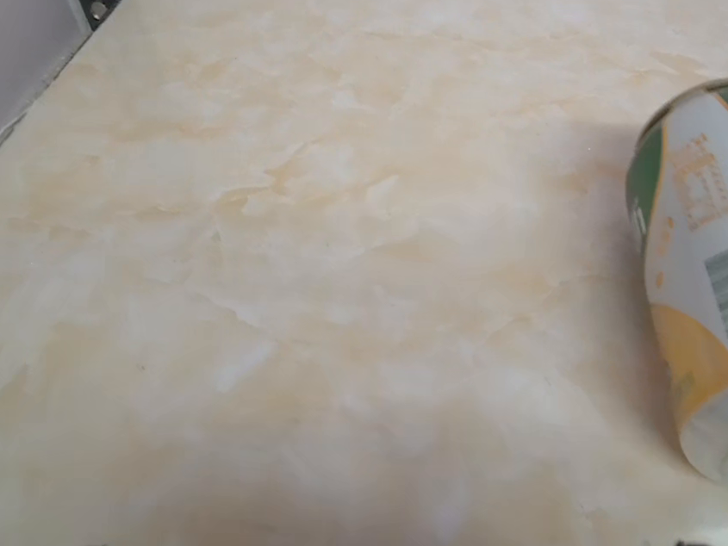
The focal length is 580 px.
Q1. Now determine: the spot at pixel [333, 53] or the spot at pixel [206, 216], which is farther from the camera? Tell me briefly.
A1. The spot at pixel [333, 53], it's more distant.

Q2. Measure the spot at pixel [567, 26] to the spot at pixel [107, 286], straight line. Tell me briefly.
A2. About 0.275 metres.

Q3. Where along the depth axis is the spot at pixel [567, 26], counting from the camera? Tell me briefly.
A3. About 0.326 metres.

